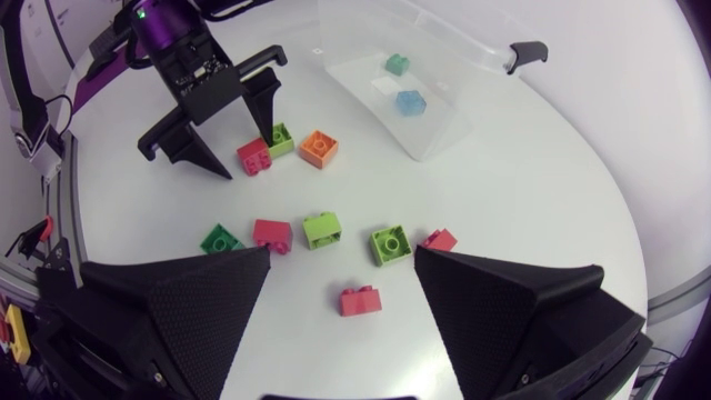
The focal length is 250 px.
Operator: Any idea how far the surface at (310, 108) is from the red brick at (361, 301) in inches? Roughly is fine. Spell it out.
Robot: Ten inches
Operator: Estimate the camera's range to the red brick at (361, 301). (in inches) Roughly is fine. Spell it out.
Robot: Eight inches
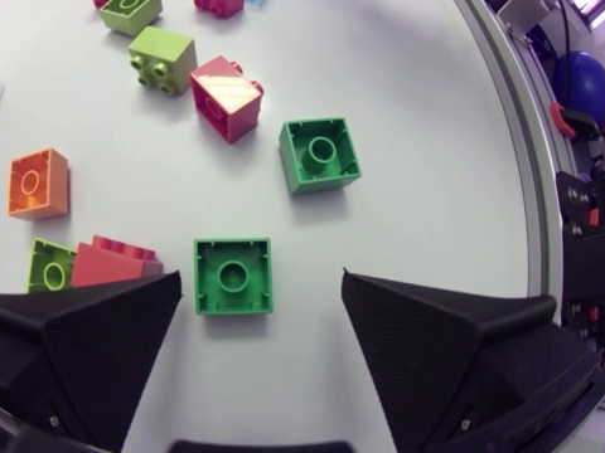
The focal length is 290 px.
Operator: Any idea how far the surface at (182, 73) is from the red brick at (111, 263) in inches? Roughly is fine. Spell it out.
Robot: Four inches
Operator: Estimate the camera's range to the red brick at (111, 263). (in inches) Roughly is fine. Spell it out.
Robot: Four inches
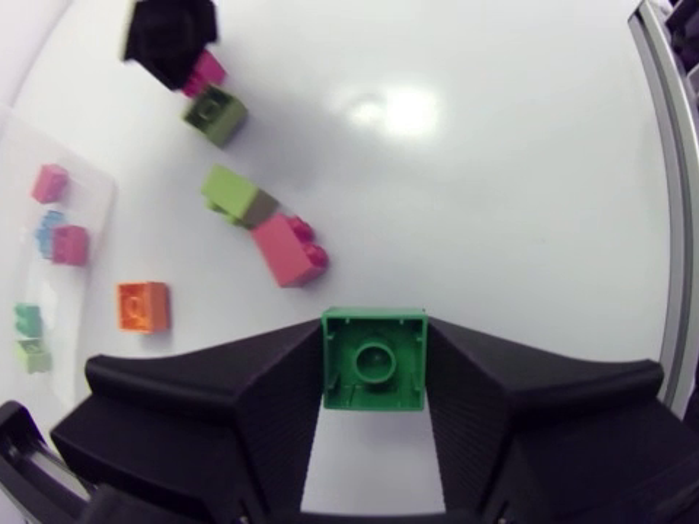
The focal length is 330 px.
Operator: Any idea how far the light green brick at (230, 192) is from the red brick at (289, 252) in inches? Roughly is fine. Spell it out.
Robot: Two inches
Operator: Estimate the camera's range to the orange brick at (144, 307). (in inches) Roughly is fine. Spell it out.
Robot: Seven inches
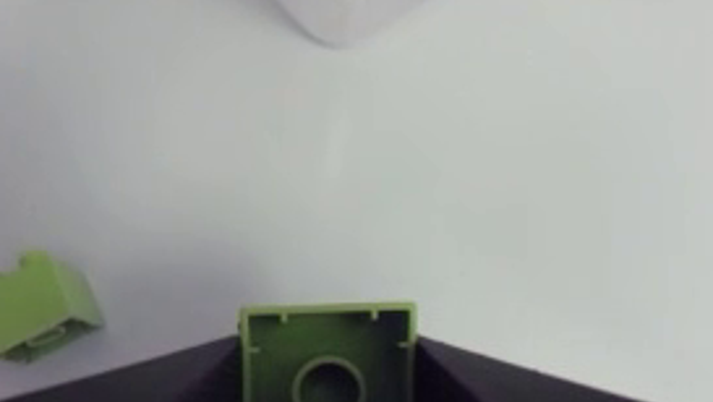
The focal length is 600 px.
Operator: Any idea how far the surface at (487, 176) is from the surface at (604, 223) in inches? Roughly is fine. Spell it out.
Robot: Two inches
Operator: Estimate the camera's range to the surface at (429, 14). (in inches) Roughly is fine. Spell it out.
Robot: Nine inches
